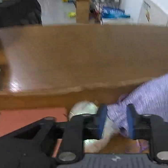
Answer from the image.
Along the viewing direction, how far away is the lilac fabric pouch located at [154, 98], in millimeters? 209 mm.
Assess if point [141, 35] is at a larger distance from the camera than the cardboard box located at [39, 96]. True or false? True.
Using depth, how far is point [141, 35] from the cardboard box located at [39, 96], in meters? 0.344 m.
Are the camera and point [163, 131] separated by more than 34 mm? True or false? True.
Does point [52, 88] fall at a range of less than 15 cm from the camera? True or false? False.
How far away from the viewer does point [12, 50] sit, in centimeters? 36.5 cm.
